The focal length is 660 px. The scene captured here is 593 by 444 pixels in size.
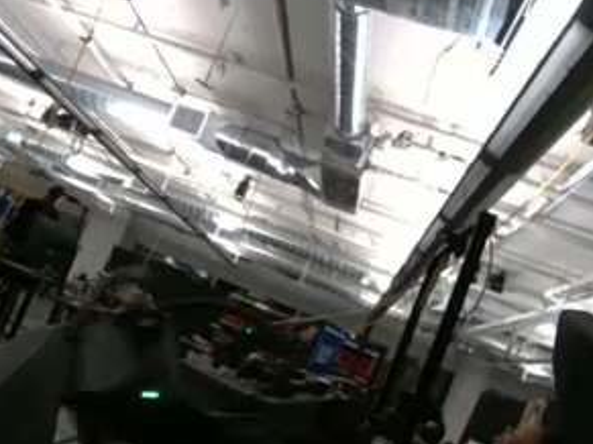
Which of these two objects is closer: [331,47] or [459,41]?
[459,41]

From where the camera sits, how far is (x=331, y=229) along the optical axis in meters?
6.020

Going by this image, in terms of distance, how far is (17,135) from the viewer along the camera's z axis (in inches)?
222.81

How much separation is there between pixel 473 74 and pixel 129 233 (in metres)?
3.339

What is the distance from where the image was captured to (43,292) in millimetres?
5501

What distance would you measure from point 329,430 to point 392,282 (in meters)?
5.237

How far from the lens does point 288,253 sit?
19.581 feet

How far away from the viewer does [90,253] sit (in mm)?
5738

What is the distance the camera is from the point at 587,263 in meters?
5.662

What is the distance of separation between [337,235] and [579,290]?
2.005 m

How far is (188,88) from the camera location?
5.548 meters

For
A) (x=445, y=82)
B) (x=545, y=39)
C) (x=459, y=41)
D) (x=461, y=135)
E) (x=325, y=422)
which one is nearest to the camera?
(x=325, y=422)

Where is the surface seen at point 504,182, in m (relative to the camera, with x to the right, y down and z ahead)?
(0.882, -0.169, 2.985)

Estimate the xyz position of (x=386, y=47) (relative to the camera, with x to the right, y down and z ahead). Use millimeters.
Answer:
(497, -994, 3898)

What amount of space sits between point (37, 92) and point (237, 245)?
2.258 meters

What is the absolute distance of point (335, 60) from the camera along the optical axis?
3.885 metres

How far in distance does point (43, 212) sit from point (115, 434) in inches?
220.14

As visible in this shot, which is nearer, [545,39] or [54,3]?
[545,39]

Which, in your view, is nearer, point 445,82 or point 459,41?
point 459,41

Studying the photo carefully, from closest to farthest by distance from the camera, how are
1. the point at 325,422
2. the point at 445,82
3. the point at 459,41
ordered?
the point at 325,422 → the point at 459,41 → the point at 445,82

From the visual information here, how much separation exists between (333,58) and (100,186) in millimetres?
2691

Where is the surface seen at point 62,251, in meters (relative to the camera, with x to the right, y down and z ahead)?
(-2.064, 0.259, 5.594)

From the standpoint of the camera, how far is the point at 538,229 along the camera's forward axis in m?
5.397
